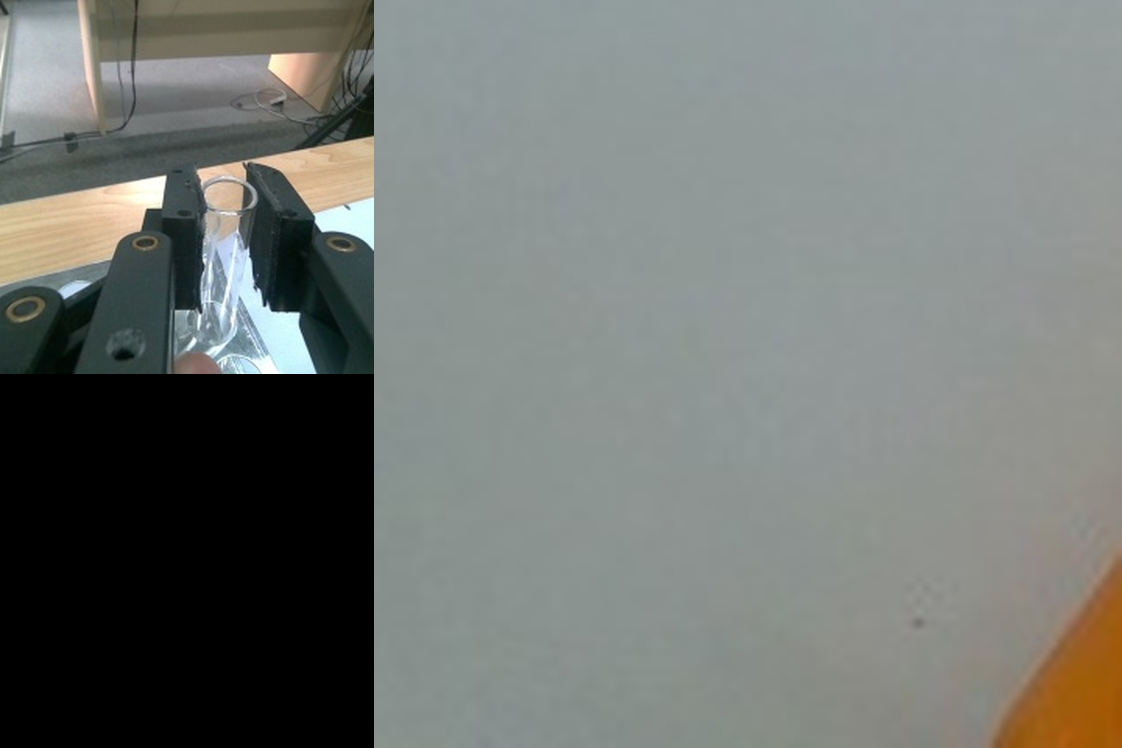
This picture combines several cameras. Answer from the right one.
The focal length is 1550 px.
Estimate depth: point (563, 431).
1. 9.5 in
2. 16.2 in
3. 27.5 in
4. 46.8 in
1.
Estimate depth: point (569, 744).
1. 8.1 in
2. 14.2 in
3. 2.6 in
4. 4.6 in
1.
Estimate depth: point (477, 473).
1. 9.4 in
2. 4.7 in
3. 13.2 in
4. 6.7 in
1.
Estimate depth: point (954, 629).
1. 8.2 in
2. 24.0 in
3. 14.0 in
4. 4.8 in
1.
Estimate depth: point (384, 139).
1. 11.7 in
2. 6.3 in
1.
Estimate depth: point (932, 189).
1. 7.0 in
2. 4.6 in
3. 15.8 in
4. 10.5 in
4.
